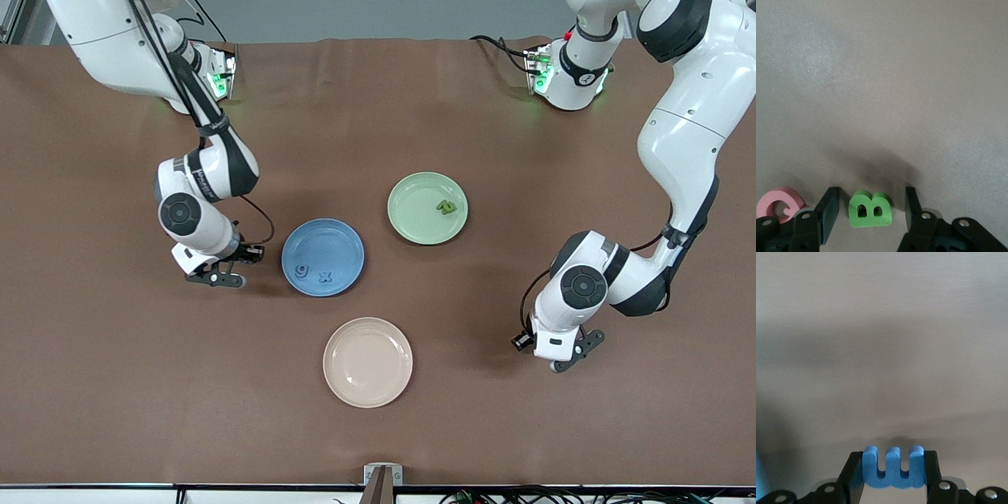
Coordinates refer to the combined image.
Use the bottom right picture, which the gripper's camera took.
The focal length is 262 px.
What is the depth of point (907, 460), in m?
0.183
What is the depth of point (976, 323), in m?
0.161
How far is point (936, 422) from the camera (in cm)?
17.6
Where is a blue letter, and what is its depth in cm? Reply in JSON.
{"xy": [893, 466], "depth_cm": 14.9}
